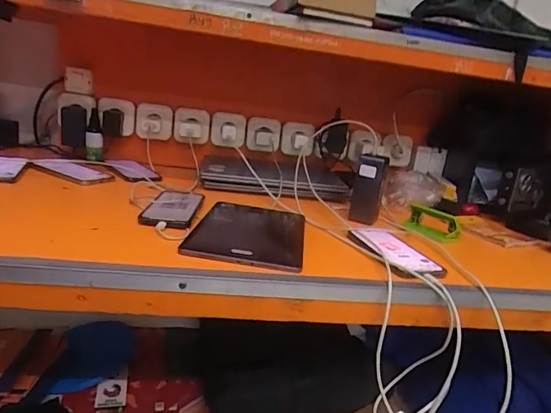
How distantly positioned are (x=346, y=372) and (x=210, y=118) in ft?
2.150

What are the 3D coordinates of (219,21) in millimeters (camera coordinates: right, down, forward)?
(-100, -331, 764)

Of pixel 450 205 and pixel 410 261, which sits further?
pixel 450 205

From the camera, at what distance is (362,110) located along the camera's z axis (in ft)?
3.725

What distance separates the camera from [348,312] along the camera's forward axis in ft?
1.763

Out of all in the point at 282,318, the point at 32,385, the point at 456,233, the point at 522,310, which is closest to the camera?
the point at 282,318

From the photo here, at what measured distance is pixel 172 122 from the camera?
3.305 feet

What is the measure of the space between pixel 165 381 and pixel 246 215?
44.5cm

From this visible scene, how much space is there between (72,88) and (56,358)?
65.7 centimetres

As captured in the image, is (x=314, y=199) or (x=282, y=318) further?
(x=314, y=199)

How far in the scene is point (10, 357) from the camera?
1015 millimetres

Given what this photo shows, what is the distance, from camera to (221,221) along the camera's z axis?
1.032 m

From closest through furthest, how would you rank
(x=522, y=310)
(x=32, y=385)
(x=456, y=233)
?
(x=522, y=310), (x=456, y=233), (x=32, y=385)

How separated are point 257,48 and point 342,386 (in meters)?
0.709

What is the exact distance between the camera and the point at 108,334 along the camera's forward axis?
1171mm

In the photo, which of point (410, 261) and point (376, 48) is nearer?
point (410, 261)

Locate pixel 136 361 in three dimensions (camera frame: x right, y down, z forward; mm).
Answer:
(-353, 393, 1082)

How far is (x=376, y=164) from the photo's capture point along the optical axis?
0.806 metres

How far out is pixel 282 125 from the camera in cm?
109.7

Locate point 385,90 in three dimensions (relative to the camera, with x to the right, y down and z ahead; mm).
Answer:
(273, -287, 1058)

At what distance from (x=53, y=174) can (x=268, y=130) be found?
0.483m

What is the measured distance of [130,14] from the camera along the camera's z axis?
690 mm

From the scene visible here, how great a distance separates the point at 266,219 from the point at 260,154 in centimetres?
16.6
